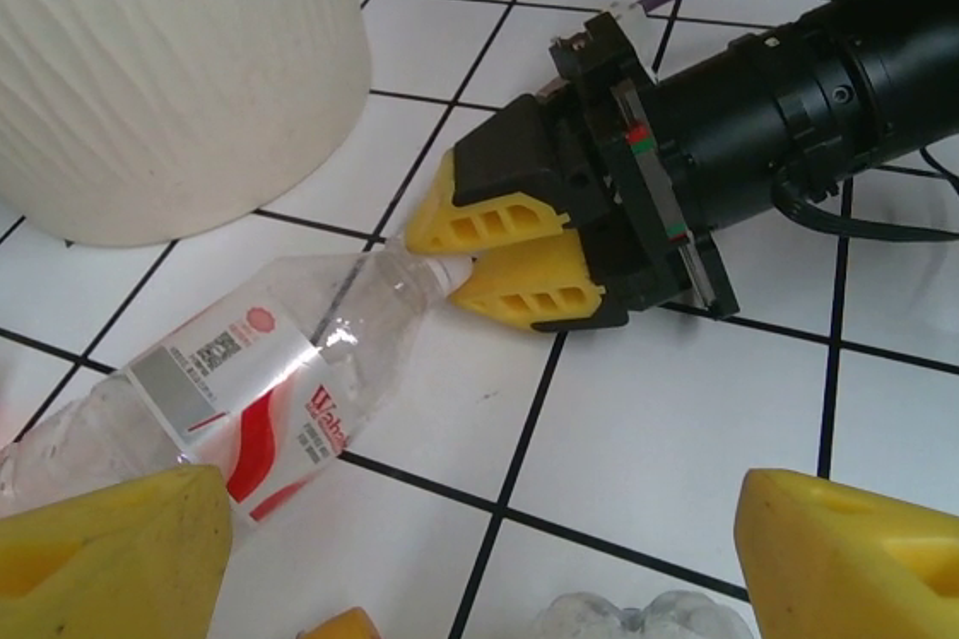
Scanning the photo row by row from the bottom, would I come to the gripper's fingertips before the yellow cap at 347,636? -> No.
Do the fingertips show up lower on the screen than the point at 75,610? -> No.
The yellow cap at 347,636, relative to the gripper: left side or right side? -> Left, judging by the image.
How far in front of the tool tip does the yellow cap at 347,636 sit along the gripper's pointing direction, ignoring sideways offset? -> About 45 mm, forward only.
